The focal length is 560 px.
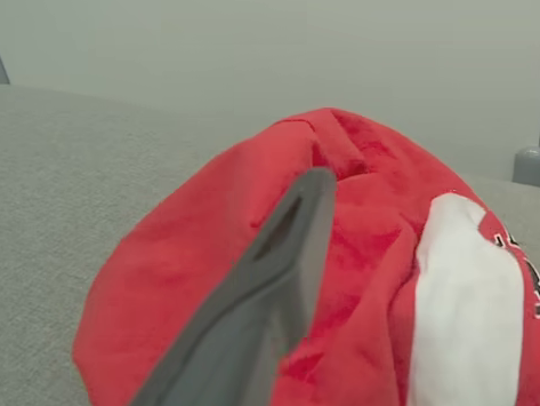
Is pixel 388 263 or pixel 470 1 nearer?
pixel 388 263

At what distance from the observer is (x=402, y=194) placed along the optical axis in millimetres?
227

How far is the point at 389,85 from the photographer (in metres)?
0.668

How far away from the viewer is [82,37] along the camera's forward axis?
94.8cm

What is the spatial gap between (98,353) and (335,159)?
0.339 ft

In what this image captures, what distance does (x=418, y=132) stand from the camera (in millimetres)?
679

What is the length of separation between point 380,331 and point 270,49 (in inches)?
25.47

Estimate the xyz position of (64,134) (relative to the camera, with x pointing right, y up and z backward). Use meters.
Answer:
(-0.148, 0.053, -0.479)

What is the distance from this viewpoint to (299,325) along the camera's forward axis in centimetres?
9.0

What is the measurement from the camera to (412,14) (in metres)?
0.600

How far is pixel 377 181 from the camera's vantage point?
0.749ft

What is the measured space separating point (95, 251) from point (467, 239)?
0.227 metres

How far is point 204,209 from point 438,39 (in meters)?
0.467

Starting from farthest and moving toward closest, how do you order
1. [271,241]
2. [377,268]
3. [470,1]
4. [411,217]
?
1. [470,1]
2. [411,217]
3. [377,268]
4. [271,241]

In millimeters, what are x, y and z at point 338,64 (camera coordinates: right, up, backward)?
(81, 172, -698)

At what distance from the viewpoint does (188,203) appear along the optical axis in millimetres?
228

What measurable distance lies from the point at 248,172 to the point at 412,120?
0.507 meters

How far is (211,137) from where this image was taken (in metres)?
0.458

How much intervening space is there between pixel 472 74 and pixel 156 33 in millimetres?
463

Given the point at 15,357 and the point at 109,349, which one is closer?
the point at 109,349

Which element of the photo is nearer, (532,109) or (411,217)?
(411,217)

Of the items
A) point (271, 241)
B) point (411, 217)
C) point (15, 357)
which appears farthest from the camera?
point (15, 357)

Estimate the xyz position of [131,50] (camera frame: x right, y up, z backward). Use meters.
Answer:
(-0.195, 0.224, -0.901)
